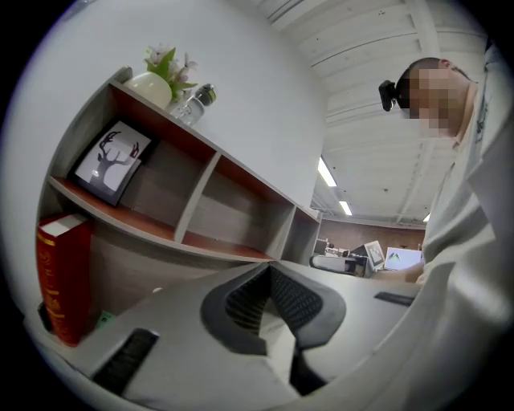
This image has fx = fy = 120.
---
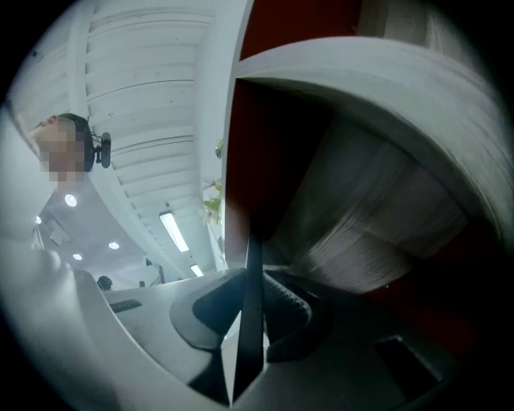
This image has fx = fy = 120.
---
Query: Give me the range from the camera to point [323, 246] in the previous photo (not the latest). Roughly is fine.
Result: 255 centimetres
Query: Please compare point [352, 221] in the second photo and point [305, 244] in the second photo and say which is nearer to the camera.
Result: point [352, 221] in the second photo
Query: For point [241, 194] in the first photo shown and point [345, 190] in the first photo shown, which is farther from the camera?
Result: point [345, 190] in the first photo shown
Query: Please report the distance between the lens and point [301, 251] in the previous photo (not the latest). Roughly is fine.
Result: 59 centimetres
